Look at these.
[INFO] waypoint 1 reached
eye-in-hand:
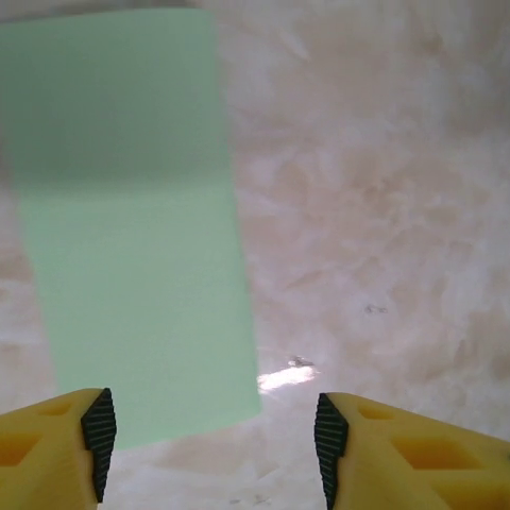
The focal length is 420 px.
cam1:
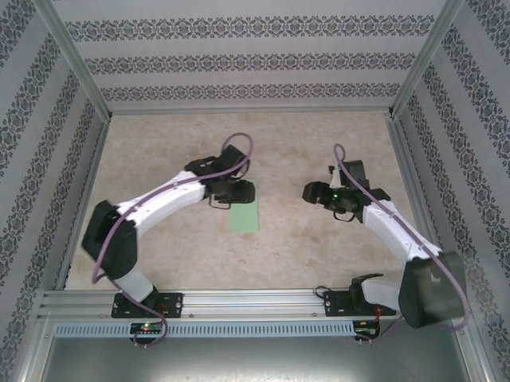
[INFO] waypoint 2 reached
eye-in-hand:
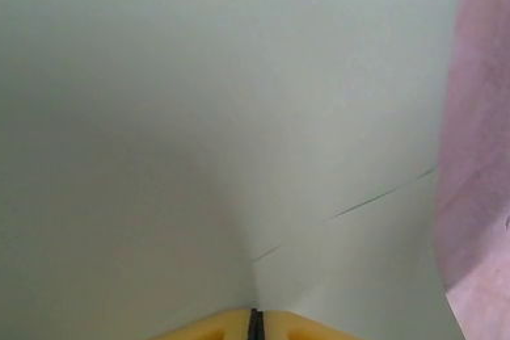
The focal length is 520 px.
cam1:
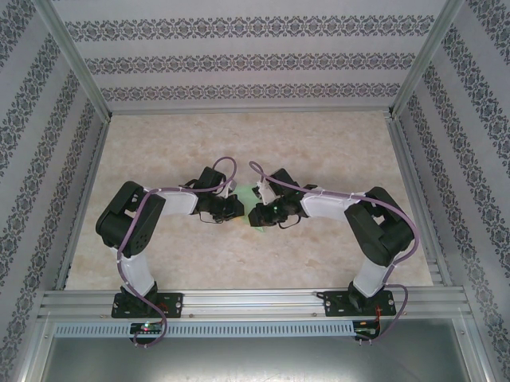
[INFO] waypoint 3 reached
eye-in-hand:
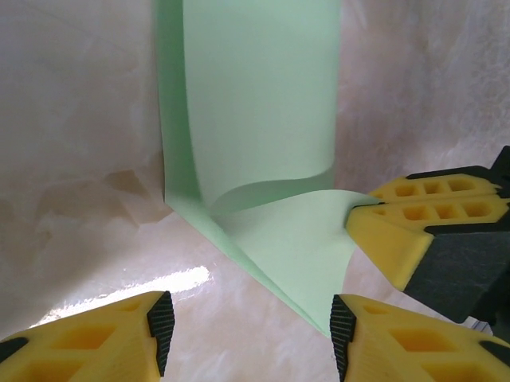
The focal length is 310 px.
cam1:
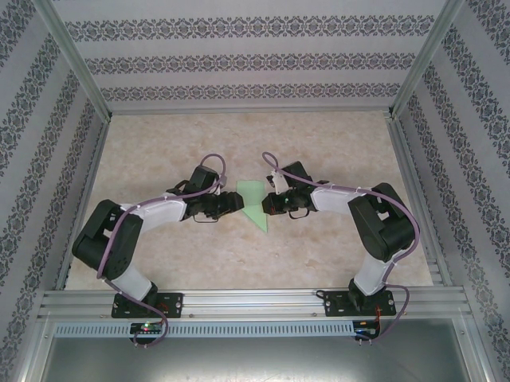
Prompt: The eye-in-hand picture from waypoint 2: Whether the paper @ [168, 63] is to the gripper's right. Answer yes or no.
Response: No

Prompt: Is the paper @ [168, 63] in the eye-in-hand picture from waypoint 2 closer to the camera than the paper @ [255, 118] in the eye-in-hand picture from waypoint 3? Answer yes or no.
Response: Yes

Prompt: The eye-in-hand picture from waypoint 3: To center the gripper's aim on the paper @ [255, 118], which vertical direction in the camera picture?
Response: Up

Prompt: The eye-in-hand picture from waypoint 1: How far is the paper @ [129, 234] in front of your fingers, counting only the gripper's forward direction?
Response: 11.2 cm

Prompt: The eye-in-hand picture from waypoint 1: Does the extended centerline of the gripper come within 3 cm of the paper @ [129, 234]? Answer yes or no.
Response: No

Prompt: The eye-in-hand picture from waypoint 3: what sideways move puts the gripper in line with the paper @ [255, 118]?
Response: 0.1 cm right

